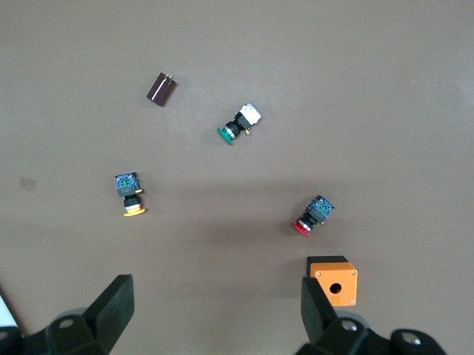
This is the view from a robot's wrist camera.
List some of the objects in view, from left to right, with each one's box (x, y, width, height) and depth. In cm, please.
- dark brown cylindrical capacitor: [147, 72, 29, 34], 50.0 cm
- orange control box: [307, 256, 51, 50], 51.2 cm

